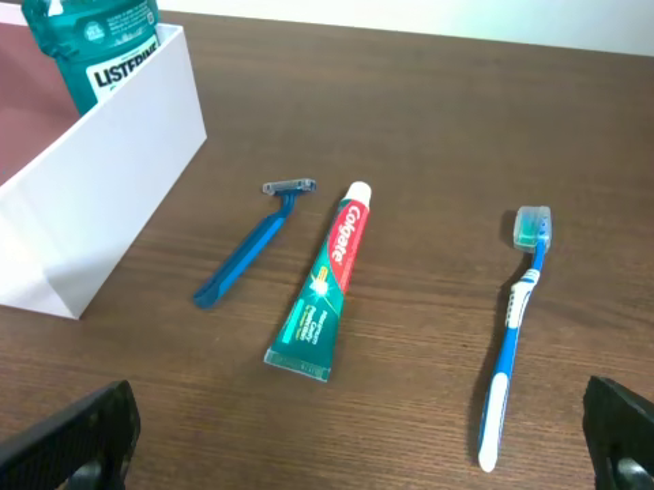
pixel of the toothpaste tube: (324, 289)
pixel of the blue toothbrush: (515, 331)
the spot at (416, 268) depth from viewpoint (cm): 29
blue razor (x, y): (252, 245)
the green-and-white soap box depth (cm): no green-and-white soap box in this image
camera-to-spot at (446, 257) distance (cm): 30
